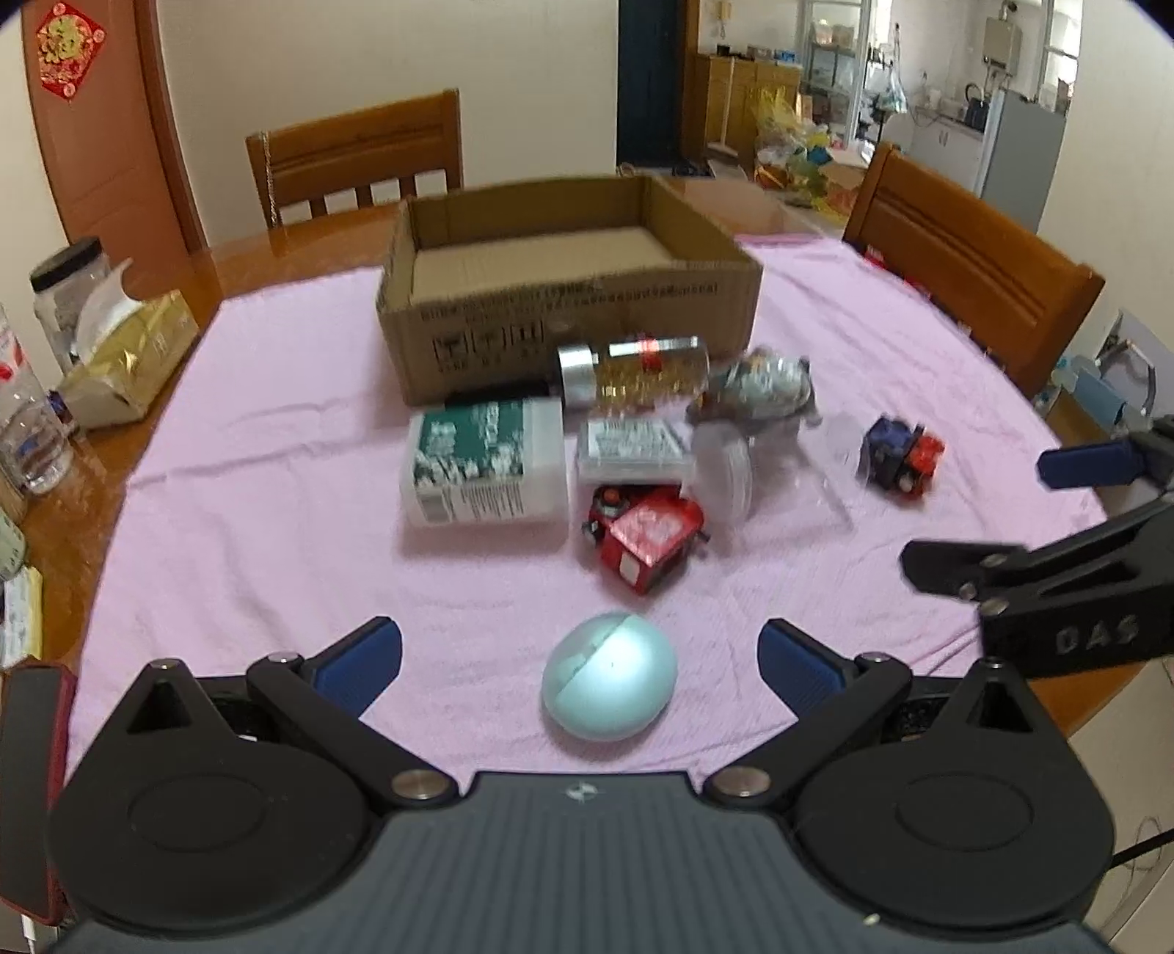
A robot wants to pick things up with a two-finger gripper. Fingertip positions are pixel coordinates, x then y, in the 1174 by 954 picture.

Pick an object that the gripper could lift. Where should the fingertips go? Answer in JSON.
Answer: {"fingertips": [[853, 432], [941, 487]]}

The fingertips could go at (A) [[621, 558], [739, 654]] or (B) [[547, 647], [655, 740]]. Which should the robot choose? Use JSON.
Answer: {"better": "B", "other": "misses"}

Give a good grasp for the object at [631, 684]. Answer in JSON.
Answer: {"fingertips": [[520, 671], [697, 691]]}

